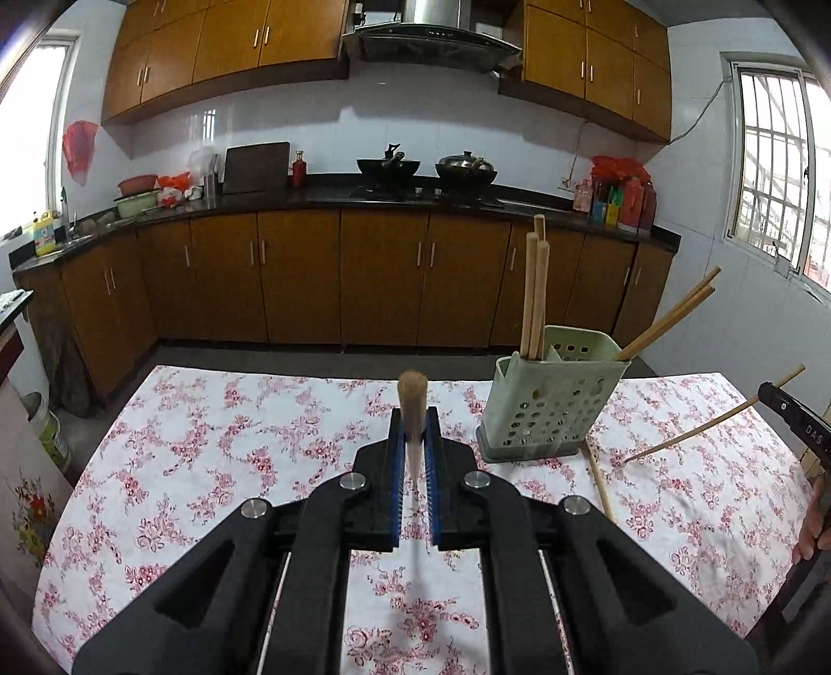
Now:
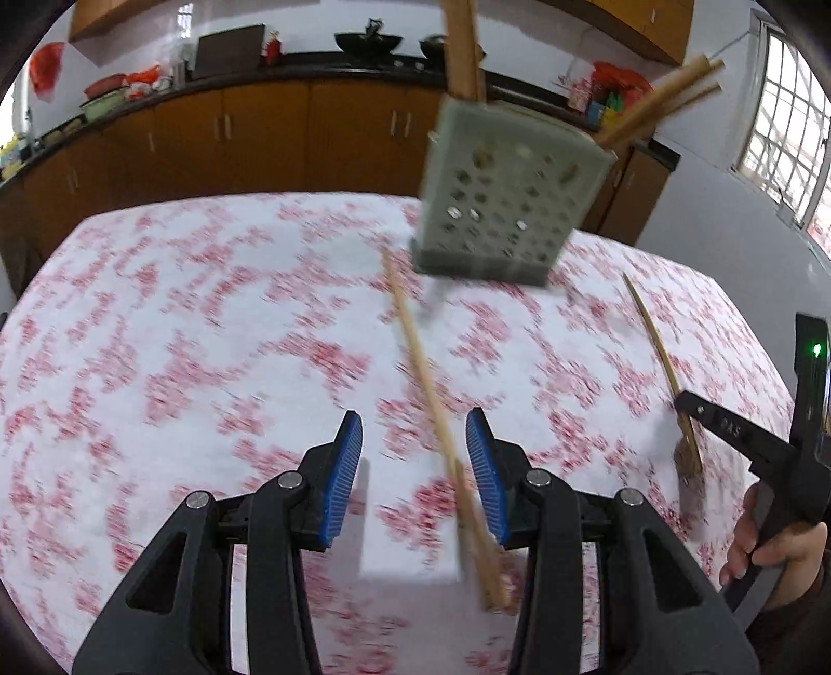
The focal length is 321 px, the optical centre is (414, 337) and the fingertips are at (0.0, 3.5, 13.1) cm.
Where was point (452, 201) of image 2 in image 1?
[515, 419]
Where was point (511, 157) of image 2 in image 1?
[557, 387]
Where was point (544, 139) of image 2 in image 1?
[579, 371]
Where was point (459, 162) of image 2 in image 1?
[523, 398]
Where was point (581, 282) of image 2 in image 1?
[603, 437]
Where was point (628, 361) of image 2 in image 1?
[638, 498]
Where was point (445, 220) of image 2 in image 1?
[509, 430]
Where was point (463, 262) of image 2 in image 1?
[520, 452]
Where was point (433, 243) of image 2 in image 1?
[500, 443]
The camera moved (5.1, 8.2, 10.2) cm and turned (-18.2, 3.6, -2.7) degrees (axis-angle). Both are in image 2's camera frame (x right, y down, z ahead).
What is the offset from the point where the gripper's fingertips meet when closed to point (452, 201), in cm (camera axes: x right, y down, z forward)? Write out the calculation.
Match in image 1: (515, 419)
Lens distortion: too large to triangulate
Depth: about 21.0 cm
Right of the camera: about 2.6 cm
Down from the camera: about -9.5 cm
Offset = (right, down, depth) - fingertips = (2.6, -9.5, 21.0) - (0.0, 3.5, 13.1) = (2.6, -13.0, 7.9) cm
Between the fingers? no
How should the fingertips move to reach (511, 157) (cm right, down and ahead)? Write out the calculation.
Match in image 1: (557, 387)
Lens distortion: too large to triangulate
Depth: about 18.1 cm
Right of the camera: about 6.4 cm
Down from the camera: about -11.9 cm
Offset = (right, down, depth) - fingertips = (6.4, -11.9, 18.1) - (0.0, 3.5, 13.1) = (6.4, -15.4, 5.0) cm
Between the fingers? no
